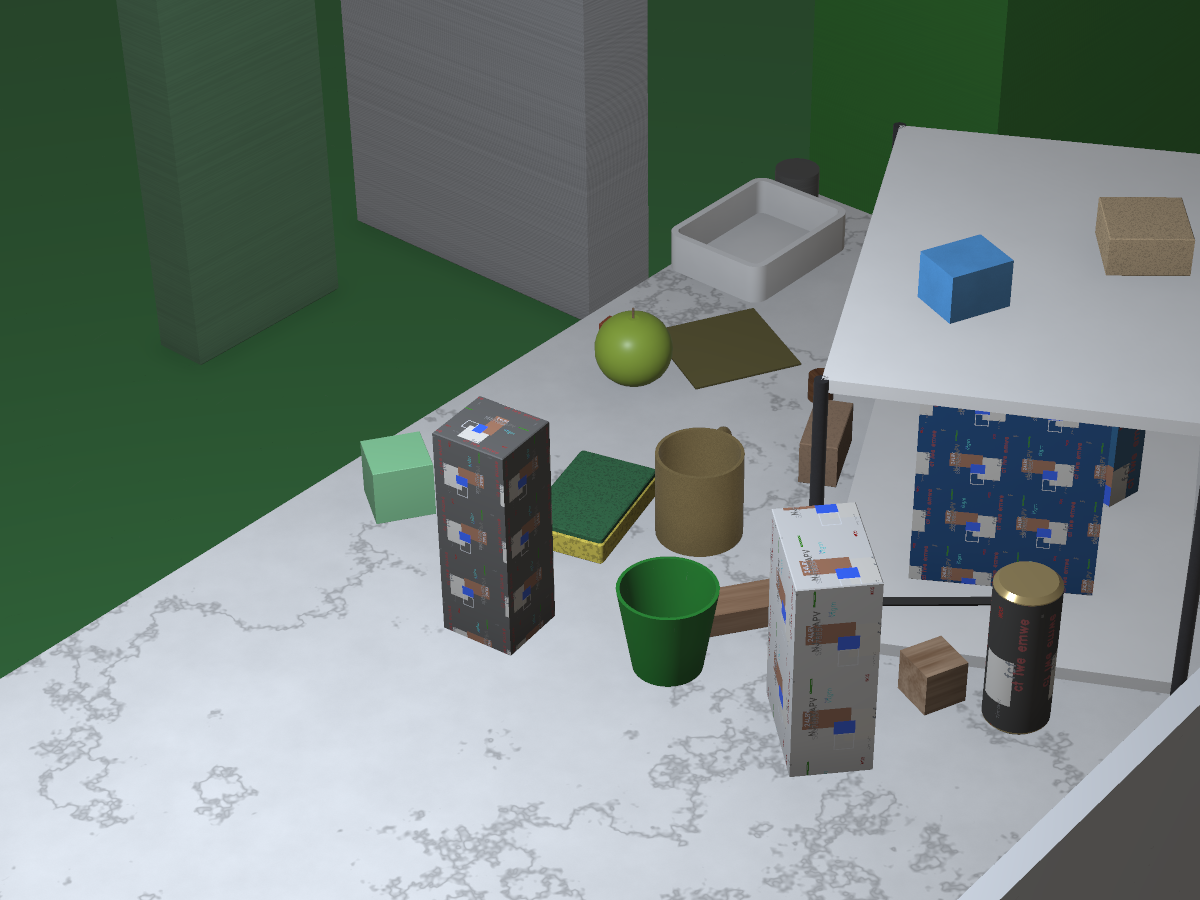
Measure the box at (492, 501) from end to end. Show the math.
Real size ~ 20.7 cm
Endpoints: (489, 399), (497, 649)
Size in the image = sqrt((497 - 489)**2 + (649 - 399)**2) = 250 px
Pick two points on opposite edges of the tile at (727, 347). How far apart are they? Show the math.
Real size ~ 10.7 cm
Endpoints: (673, 360), (777, 336)
Size in the image = sqrt((777 - 673)**2 + (360 - 336)**2) = 107 px
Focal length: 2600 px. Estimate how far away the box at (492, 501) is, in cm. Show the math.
Distance from the camera = focal length * real size / size in the image = 2600 * 20.7 / 250 = 215.3 cm
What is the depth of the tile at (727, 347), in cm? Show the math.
Distance from the camera = focal length * real size / size in the image = 2600 * 10.7 / 107 = 260.0 cm
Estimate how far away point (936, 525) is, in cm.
211.7
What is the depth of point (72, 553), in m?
3.26
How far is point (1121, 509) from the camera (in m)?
2.23
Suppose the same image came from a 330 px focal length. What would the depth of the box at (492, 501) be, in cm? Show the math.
Distance from the camera = focal length * real size / size in the image = 330 * 20.7 / 250 = 27.3 cm
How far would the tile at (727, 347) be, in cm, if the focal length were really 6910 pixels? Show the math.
Distance from the camera = focal length * real size / size in the image = 6910 * 10.7 / 107 = 691.0 cm
